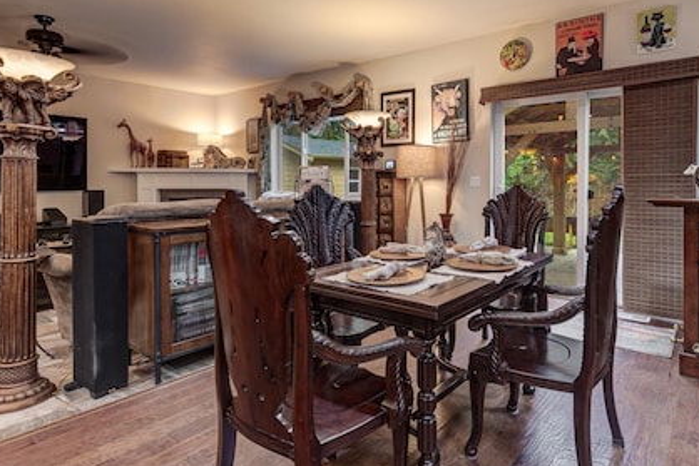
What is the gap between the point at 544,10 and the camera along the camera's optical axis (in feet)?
11.2

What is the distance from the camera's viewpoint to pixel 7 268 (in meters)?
2.51

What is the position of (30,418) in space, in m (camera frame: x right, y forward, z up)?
(-1.51, 2.41, -0.87)

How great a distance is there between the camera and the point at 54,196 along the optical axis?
248 inches

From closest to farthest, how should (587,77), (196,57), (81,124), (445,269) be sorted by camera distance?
1. (445,269)
2. (587,77)
3. (196,57)
4. (81,124)

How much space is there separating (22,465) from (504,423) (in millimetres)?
2057

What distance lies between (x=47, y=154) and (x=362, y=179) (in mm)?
4428

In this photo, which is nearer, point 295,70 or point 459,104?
point 459,104

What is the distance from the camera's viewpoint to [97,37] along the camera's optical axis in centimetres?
468

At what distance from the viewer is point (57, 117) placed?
241 inches

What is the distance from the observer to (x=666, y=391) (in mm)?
2261

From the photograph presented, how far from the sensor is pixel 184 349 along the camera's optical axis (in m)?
2.81

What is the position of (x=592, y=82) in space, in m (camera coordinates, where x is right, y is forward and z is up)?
(2.10, 3.35, 1.30)

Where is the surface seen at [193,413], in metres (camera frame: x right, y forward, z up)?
(-0.75, 2.38, -0.88)

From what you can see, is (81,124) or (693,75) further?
(81,124)

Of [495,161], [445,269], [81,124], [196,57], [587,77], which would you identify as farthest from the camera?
[81,124]

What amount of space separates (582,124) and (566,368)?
2813 mm

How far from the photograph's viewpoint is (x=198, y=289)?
281 centimetres

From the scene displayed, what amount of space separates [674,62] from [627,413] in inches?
103

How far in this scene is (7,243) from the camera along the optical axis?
2508 millimetres

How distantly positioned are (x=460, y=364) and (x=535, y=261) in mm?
1007

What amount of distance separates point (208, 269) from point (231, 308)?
5.50ft

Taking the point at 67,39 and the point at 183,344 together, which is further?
the point at 67,39
